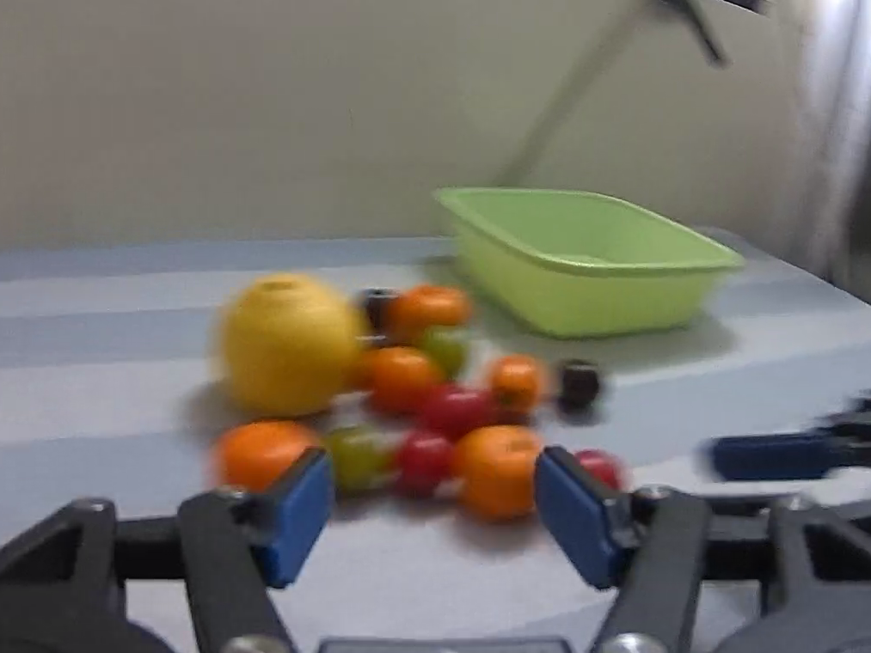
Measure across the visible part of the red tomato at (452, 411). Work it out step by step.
True size ≈ 3.2 cm
Edge pixels: (421, 406), (494, 419)
Size in pixels = √((494 − 421)² + (419 − 406)²) = 74 px
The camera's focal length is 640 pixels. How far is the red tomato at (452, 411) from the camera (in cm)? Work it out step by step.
Depth = focal length × true size ÷ size in pixels = 640 × 3.2 ÷ 74 = 27.7 cm
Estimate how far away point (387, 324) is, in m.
0.346
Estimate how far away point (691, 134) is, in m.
0.615
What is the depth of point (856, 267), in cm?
66.7
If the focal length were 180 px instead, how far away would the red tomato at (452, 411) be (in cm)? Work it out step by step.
Depth = focal length × true size ÷ size in pixels = 180 × 3.2 ÷ 74 = 7.8 cm
